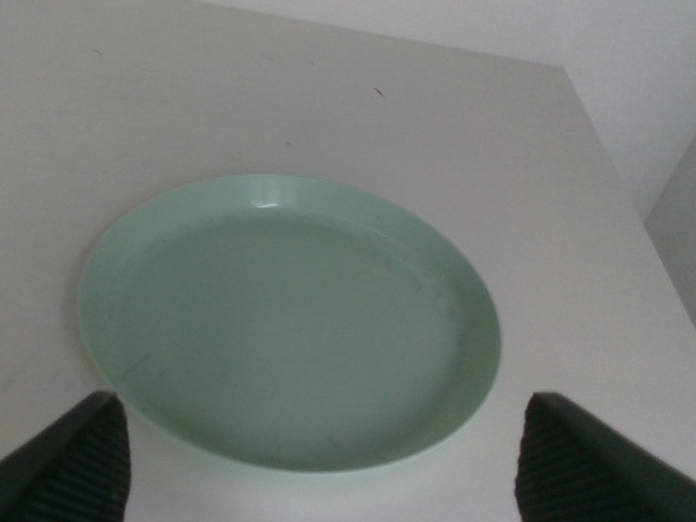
<question>How far from the tips of my gripper is the mint green bowl seen at x=287, y=326, in m? No need to be exact.</question>
<answer>0.19</answer>
